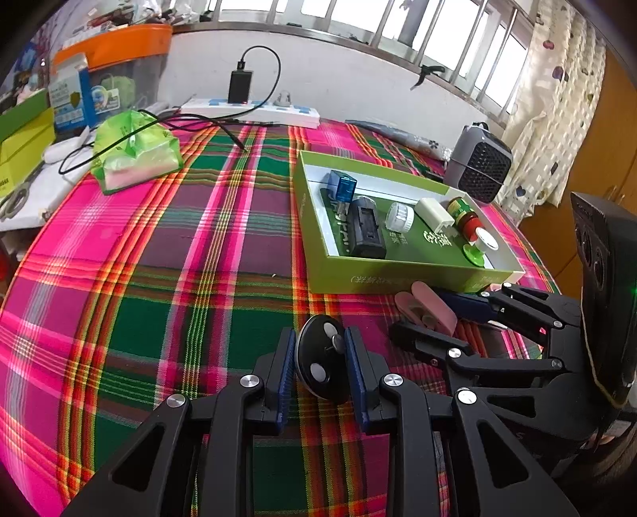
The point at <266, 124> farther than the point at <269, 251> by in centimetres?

About 18.0 centimetres

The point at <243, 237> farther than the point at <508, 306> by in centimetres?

About 4.7 centimetres

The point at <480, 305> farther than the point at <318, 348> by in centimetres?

About 3.3 centimetres

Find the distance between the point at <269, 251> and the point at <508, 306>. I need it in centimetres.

About 17.5 centimetres

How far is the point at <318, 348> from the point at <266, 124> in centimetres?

About 38.3 centimetres

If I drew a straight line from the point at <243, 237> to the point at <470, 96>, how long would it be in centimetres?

About 88.5 centimetres

